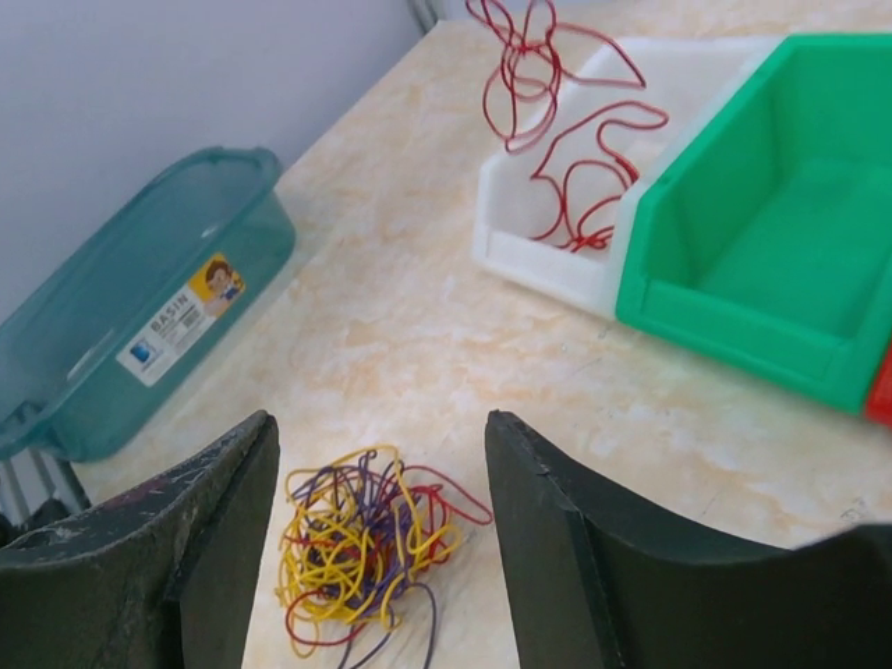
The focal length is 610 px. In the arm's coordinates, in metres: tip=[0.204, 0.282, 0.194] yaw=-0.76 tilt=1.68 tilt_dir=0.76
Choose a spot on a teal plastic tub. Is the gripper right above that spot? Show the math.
Teal plastic tub: at (796, 215)
Spot straight below the gripper: (579, 661)
Error right in the image: about 0.180 m
Error up in the image: about 0.207 m
Image right, in the arm's axes = (cos(yaw), sin(yaw)) = (cos(-0.76), sin(-0.76)) = (0.725, -0.689)
Image up, in the arm's axes = (-sin(yaw), cos(yaw)) = (0.689, 0.725)
Move = error right * image right + error up * image up = 0.180 * (0.725, -0.689) + 0.207 * (0.689, 0.725) = (0.273, 0.026) m
Goal = tip + move = (0.204, 0.282) + (0.273, 0.026) = (0.477, 0.308) m
Distance to move = sqrt(0.273^2 + 0.026^2) = 0.274 m
Lined up (within 0.02 m)? 0.274 >= 0.02, so no
